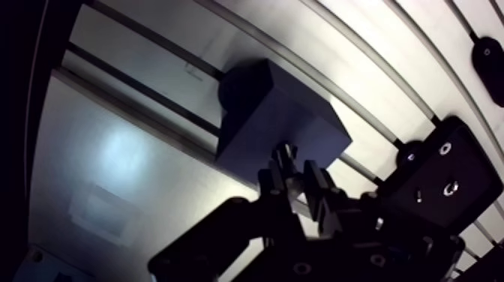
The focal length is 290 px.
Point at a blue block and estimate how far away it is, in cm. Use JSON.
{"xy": [279, 112], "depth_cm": 19.2}
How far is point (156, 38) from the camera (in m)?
0.238
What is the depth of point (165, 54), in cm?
24.0
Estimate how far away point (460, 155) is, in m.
0.288
